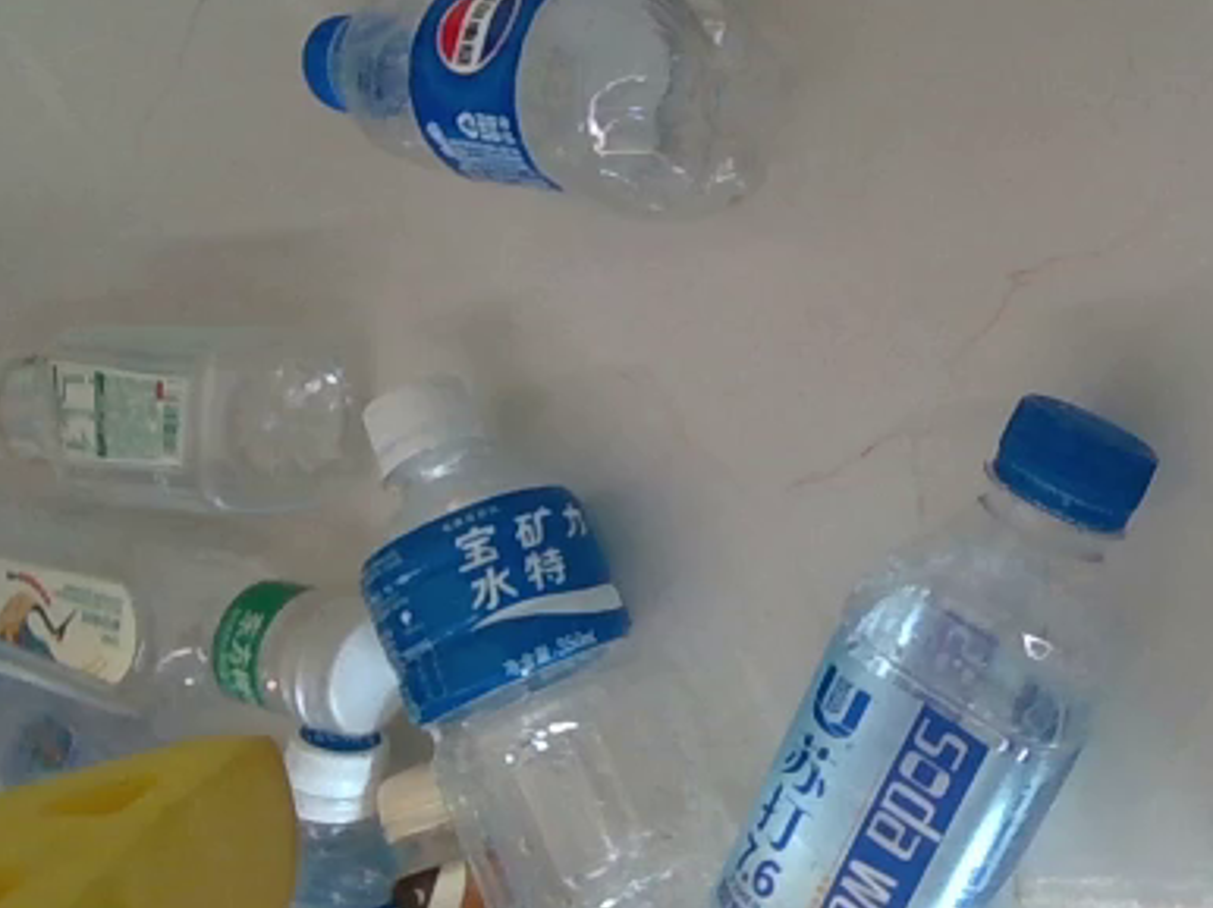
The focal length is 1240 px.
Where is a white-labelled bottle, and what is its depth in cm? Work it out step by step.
Pixel: (177, 419)
Edge pixels: (158, 328), (158, 504)
Size in pixels = 504 - 328 = 176 px
Physical size: about 5.3 cm
Distance = focal length * physical size / size in pixels = 1240 * 5.3 / 176 = 37.3 cm
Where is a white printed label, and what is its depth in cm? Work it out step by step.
Pixel: (64, 617)
Edge pixels: (43, 654), (70, 573)
Size in pixels = sqrt((70 - 43)^2 + (654 - 573)^2) = 85 px
Physical size: about 2.8 cm
Distance = focal length * physical size / size in pixels = 1240 * 2.8 / 85 = 40.8 cm
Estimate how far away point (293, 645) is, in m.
0.36
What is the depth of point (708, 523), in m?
0.34
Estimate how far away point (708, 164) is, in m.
0.29
